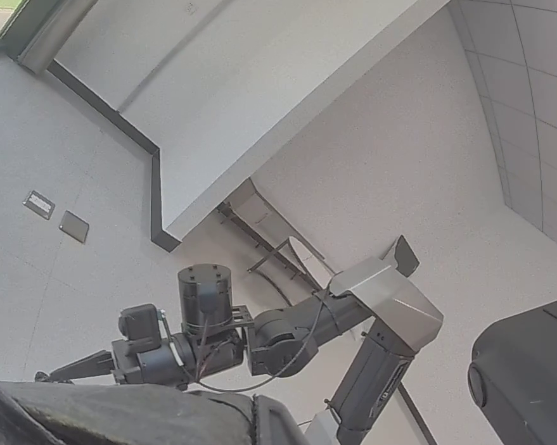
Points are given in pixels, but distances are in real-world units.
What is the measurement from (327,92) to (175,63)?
1.385 metres

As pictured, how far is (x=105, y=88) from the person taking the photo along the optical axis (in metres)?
2.178

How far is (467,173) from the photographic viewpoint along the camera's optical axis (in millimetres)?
3664

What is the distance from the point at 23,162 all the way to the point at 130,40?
142.4cm

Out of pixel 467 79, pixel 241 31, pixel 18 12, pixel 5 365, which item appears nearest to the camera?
pixel 5 365

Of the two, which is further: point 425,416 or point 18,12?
point 425,416

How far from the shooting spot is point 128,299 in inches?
45.85

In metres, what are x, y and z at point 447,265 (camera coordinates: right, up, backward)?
(2.319, -0.572, -4.244)

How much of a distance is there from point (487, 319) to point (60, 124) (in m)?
4.650

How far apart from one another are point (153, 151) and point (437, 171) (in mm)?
2955

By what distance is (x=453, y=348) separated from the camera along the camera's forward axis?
3.694 meters

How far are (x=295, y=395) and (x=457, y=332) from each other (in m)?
3.006

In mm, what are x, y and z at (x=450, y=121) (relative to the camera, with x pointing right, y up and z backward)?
(1819, 1057, -3212)

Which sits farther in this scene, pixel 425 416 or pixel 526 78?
pixel 425 416

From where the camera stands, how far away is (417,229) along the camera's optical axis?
385.1 cm

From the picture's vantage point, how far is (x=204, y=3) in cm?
209.0

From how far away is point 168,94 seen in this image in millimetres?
2367

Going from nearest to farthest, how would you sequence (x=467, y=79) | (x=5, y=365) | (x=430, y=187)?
(x=5, y=365), (x=467, y=79), (x=430, y=187)

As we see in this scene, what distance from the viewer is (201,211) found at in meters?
1.643

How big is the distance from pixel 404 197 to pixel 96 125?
305.0 cm

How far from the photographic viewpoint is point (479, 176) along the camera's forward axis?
3766mm

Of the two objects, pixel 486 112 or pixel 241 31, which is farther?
pixel 486 112

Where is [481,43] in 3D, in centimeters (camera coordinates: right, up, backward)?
(188.7, 163.5, -256.1)
